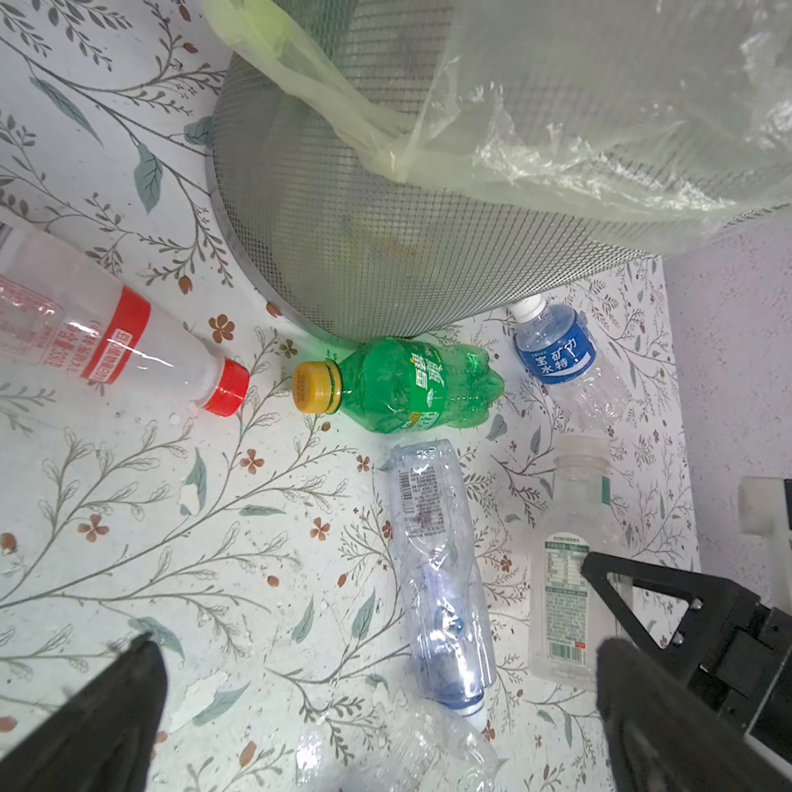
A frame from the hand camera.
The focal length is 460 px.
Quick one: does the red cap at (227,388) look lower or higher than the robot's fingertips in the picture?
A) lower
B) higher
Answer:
B
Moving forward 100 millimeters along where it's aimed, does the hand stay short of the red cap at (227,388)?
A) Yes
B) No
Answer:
A
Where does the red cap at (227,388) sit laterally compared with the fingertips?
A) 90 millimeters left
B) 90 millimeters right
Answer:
A
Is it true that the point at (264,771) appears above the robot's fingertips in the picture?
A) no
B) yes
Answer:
A
